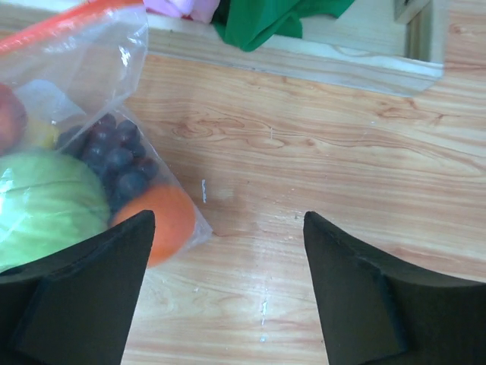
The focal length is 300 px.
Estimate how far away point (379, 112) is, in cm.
35.8
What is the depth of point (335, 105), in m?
0.356
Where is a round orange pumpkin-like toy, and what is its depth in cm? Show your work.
Location: (171, 205)
Endpoints: (139, 197), (182, 246)
Size in the image = √((182 - 139)² + (246 - 197)²) = 65 px
Actual size ≈ 5.6 cm
Depth = focal length × actual size / size in the image = 300 × 5.6 / 65 = 25.8 cm
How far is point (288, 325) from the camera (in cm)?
31.6
